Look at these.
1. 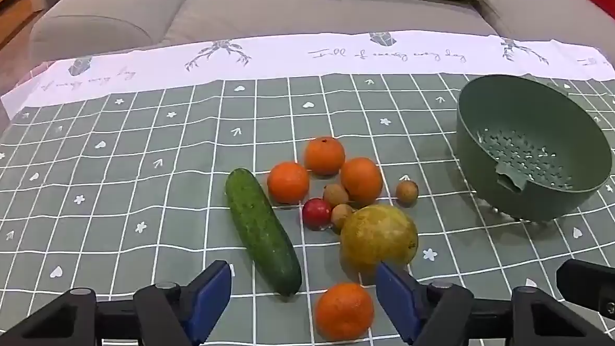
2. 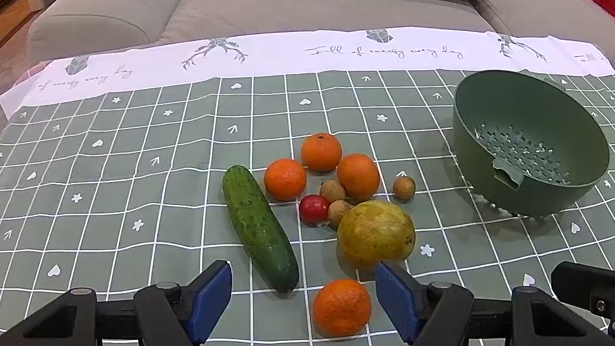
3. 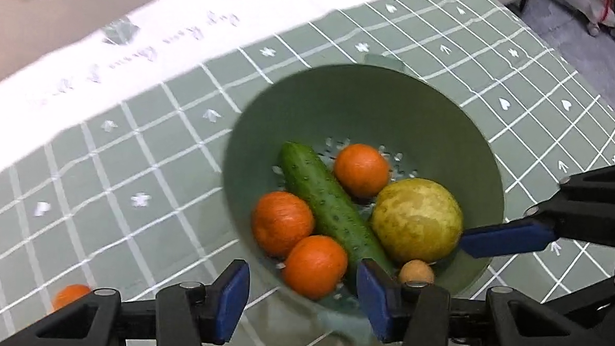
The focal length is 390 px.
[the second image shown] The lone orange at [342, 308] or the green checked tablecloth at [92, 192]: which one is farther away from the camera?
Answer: It would be the green checked tablecloth.
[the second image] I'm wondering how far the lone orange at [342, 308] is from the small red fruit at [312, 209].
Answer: Straight line: 11.2 centimetres.
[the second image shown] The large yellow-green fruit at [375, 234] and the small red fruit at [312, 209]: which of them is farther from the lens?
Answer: Looks like the small red fruit.
